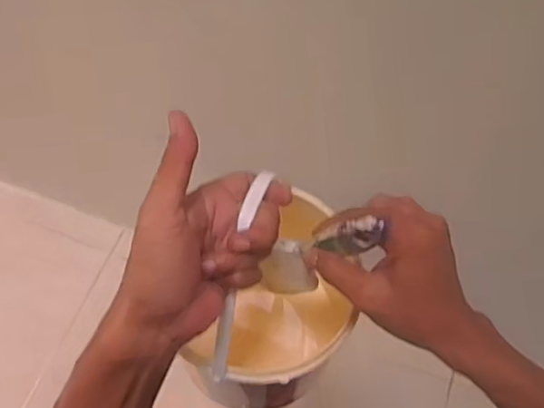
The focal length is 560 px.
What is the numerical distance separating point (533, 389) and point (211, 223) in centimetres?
24.6

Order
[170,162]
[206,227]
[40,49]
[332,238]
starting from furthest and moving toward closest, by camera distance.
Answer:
1. [40,49]
2. [332,238]
3. [206,227]
4. [170,162]

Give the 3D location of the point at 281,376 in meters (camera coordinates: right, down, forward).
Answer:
(0.008, 0.140, 0.452)

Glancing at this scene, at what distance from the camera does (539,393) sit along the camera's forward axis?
14.94 inches

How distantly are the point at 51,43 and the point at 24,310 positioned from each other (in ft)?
2.665

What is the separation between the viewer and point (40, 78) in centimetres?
175.0

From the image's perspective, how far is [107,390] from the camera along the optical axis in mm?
348

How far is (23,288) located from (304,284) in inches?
56.44

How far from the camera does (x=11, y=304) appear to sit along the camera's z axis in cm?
164.5

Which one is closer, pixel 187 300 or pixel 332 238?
pixel 187 300

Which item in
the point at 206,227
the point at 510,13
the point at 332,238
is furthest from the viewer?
the point at 510,13

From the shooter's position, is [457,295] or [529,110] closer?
[457,295]

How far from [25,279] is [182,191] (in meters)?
1.539

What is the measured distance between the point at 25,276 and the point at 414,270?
1547 mm

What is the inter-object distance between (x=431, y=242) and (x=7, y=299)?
1.550 m

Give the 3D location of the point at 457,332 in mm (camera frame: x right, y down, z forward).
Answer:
(128, 89, 386)

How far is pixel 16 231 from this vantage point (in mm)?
1661

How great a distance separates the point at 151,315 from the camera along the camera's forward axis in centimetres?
32.5

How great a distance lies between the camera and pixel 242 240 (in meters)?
0.359

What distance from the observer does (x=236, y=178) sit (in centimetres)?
39.0

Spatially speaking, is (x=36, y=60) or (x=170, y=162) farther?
(x=36, y=60)

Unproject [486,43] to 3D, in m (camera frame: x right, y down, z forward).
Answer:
(0.261, -0.195, 0.681)

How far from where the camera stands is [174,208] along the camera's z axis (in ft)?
1.042
